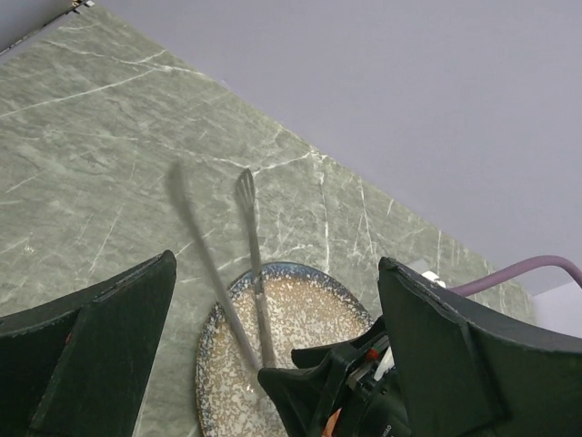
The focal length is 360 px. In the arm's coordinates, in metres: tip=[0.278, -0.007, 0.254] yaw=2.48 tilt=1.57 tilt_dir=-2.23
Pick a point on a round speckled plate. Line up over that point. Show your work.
Round speckled plate: pixel (314, 311)
Going straight down, the gripper lands at: (124, 388)
Gap right in the picture ≈ 0.199 m
Gap up in the picture ≈ 0.122 m
Picture right, in the arm's axes = (cos(yaw), sin(yaw)) = (cos(2.48), sin(2.48)) = (-0.789, 0.614)
Picture up, in the arm's axes = (-sin(yaw), cos(yaw)) = (-0.614, -0.789)
Move = gap right × picture right + gap up × picture up = 0.199 × (-0.789, 0.614) + 0.122 × (-0.614, -0.789) = (-0.232, 0.026) m
Target = tip + move = (0.278, -0.007) + (-0.232, 0.026) = (0.046, 0.019) m
Distance to move = √((-0.232)² + 0.026²) = 0.233 m
Lined up already (within 0.02 m)? 0.233 ≥ 0.02, so no
